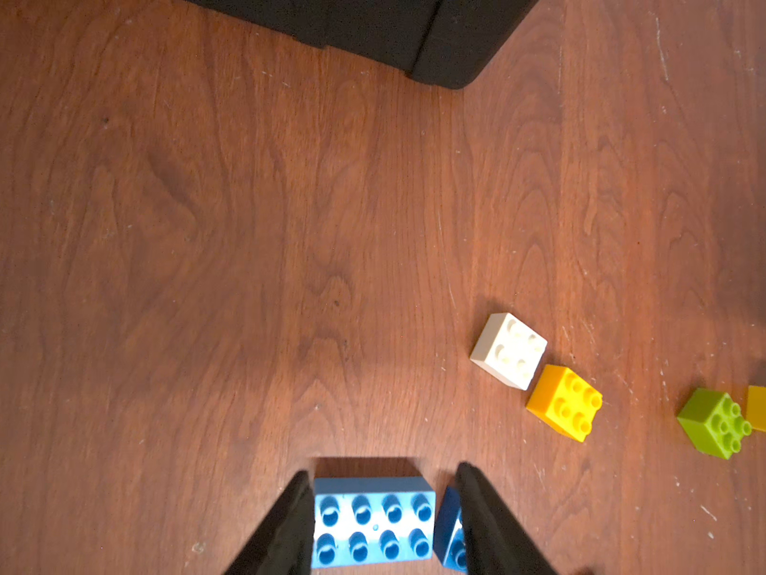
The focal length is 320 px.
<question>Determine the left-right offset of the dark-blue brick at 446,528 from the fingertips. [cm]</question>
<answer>Estimate: 2.9 cm right.</answer>
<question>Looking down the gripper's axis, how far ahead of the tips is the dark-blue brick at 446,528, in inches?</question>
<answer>Close to 1.5 in.</answer>
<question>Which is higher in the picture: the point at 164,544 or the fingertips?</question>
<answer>In the picture, the fingertips appear higher than the point at 164,544.</answer>
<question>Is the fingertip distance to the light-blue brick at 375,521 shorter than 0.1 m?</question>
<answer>yes</answer>
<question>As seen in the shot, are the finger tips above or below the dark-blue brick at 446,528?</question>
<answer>In the shot, the finger tips are above the dark-blue brick at 446,528.</answer>
